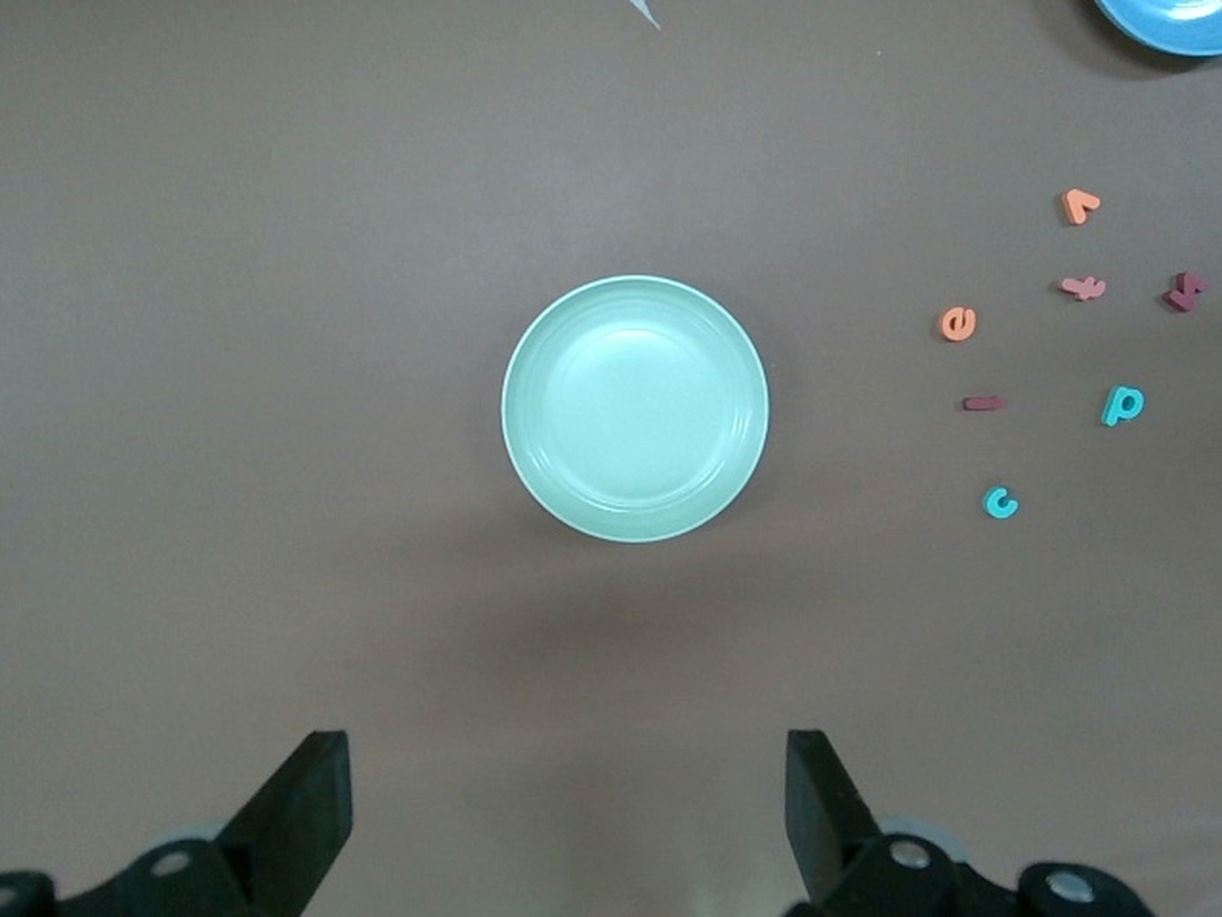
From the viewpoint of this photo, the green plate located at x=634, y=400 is 56 centimeters away.
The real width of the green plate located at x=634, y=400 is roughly 19 centimeters.
